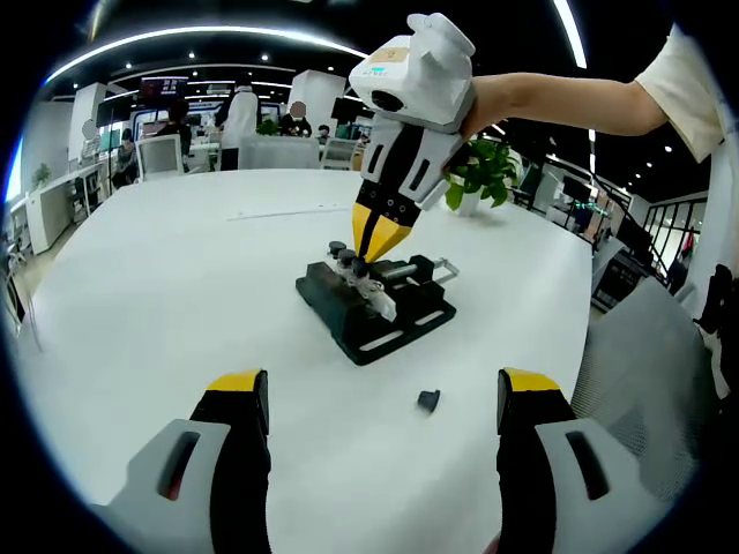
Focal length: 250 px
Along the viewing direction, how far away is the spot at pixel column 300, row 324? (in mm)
The depth is 235 millimeters.
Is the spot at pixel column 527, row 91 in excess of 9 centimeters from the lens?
Yes
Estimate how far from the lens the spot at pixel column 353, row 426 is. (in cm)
Somewhere near 15.2 centimeters.
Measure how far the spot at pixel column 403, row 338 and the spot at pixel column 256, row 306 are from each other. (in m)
Looks like 0.160 meters.
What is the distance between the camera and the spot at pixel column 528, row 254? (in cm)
Estimated at 62.7 centimeters.
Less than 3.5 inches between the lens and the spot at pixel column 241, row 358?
No
